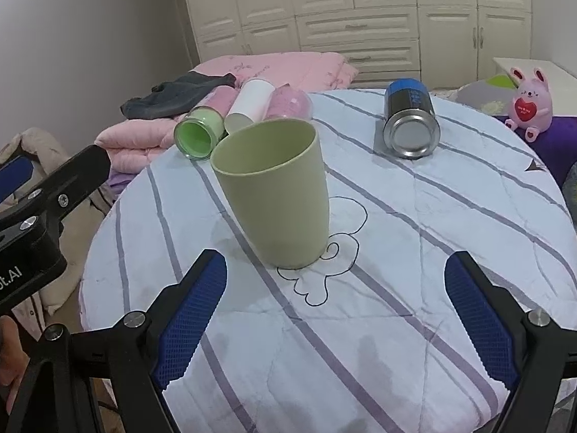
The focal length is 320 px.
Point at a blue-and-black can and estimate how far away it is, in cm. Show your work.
Position in the image: (410, 120)
Opposite edges: (384, 119), (436, 119)
Span in pixels = 436 - 384 = 52 px
Real span ≈ 5.8 cm
Depth = focal length · real span / span in pixels = 320 · 5.8 / 52 = 35.7 cm
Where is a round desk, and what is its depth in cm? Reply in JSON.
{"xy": [391, 307], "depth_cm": 20.2}
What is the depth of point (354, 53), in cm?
198.2
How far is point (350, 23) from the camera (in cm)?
187.3
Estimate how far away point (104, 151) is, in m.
0.121
